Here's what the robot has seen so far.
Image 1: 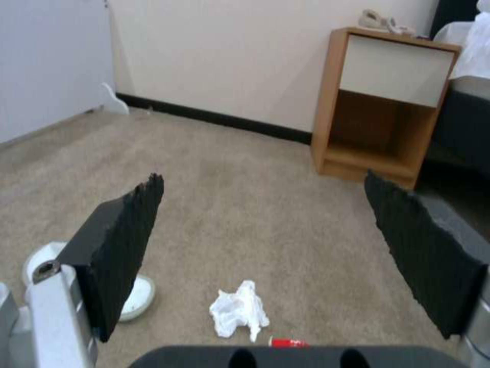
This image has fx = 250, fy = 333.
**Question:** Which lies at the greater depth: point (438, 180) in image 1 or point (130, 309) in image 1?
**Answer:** point (438, 180) in image 1

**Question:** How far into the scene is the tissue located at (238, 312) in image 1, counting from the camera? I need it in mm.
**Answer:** 477

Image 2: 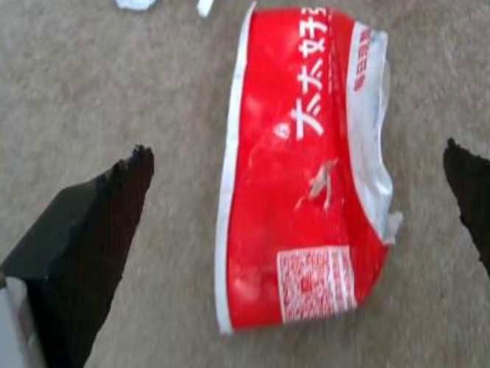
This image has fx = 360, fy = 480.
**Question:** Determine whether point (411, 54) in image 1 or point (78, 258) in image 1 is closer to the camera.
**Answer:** point (78, 258) in image 1

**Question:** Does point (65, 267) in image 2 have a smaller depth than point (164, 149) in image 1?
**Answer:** Yes.

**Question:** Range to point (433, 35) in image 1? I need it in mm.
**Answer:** 1073

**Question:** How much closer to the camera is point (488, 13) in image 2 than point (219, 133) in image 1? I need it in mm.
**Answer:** 1022

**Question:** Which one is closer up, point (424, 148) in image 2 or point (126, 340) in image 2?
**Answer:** point (126, 340) in image 2

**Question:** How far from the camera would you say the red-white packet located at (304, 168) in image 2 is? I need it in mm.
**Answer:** 202

